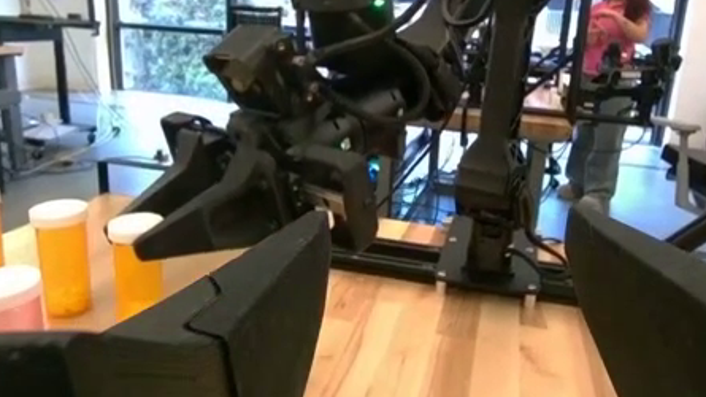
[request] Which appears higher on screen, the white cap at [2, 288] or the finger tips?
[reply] the finger tips
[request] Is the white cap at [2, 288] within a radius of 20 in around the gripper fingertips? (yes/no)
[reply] yes
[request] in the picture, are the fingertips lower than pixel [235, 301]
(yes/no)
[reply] no
